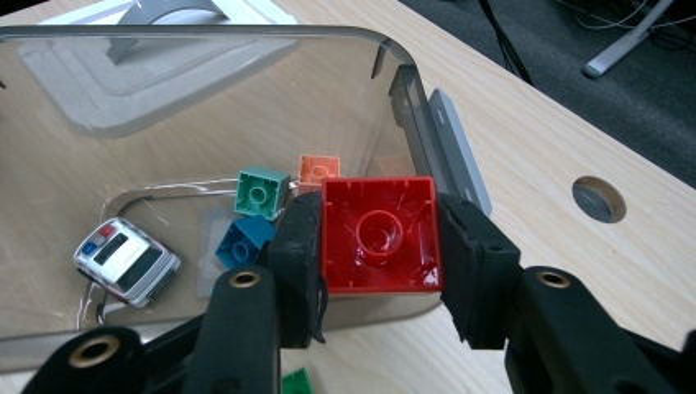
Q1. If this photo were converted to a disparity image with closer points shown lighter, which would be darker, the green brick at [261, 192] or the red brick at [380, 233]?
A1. the green brick

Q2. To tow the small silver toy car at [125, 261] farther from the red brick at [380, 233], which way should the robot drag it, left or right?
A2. left

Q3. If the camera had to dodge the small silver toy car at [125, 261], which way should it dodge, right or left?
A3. right

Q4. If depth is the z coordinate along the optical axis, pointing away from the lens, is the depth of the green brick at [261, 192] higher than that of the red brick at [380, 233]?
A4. yes

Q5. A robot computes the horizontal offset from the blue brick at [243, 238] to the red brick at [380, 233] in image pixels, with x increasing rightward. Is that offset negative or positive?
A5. positive

